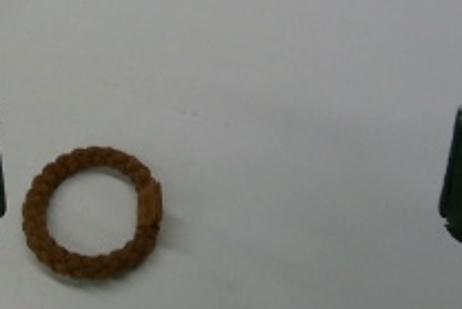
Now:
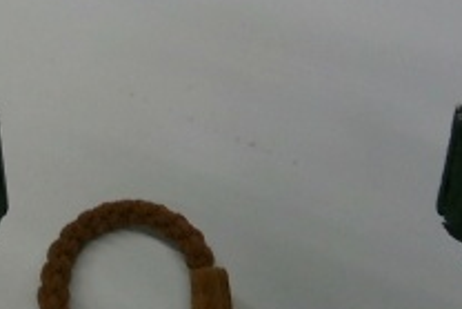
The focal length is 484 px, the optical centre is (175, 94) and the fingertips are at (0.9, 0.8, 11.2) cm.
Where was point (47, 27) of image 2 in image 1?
[44, 40]
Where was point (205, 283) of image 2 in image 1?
[147, 197]
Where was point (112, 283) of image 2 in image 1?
[79, 207]
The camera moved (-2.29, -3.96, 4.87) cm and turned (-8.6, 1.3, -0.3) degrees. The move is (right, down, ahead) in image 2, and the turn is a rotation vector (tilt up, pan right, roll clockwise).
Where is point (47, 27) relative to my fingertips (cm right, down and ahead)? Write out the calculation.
Match in image 1: (44, 40)
Lens distortion: small
Corrected for the turn = (44, 40) rotated by (8.6, -1.3, 0.3) degrees = (29, -37)
Parallax in y = -37 - 27 = -64 px
Pixels from centre = -37 - 94 = -131 px
Depth = (focal length * move down - pixels from centre * move ahead) / parallax = (484 * (-3.96) - (-131) * 4.87) / (-64) = (-1916.64 - (-637.97)) / (-64) = -1278.67 / (-64) = 20.0 cm
Right of the camera = (x - centre x) * depth / focal length = (47 - 175) * 20.0 / 484 = -5.3 cm
Down from the camera = (y - centre y) * depth / focal length = (27 - 94) * 20.0 / 484 = -2.8 cm
Offset = (right, down, depth) - fingertips = (-5.3, -2.8, 20.0) - (0.9, 0.8, 11.2) = (-6.2, -3.6, 8.8) cm
Would the fingertips close on that exact spot? no
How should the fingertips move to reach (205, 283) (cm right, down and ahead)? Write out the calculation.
Match in image 1: (147, 197)
Lens distortion: small
Corrected for the turn = (147, 197) rotated by (8.6, -1.3, 0.3) degrees = (136, 123)
Parallax in y = 123 - 283 = -160 px
Pixels from centre = 123 - 94 = 29 px
Depth = (focal length * move down - pixels from centre * move ahead) / parallax = (484 * (-3.96) - 29 * 4.87) / (-160) = (-1916.64 - 141.23) / (-160) = -2057.87 / (-160) = 12.9 cm
Right of the camera = (x - centre x) * depth / focal length = (205 - 175) * 12.9 / 484 = 0.8 cm
Down from the camera = (y - centre y) * depth / focal length = (283 - 94) * 12.9 / 484 = 5.0 cm
Offset = (right, down, depth) - fingertips = (0.8, 5.0, 12.9) - (0.9, 0.8, 11.2) = (-0.1, 4.2, 1.7) cm
Would the fingertips close on that exact spot? no
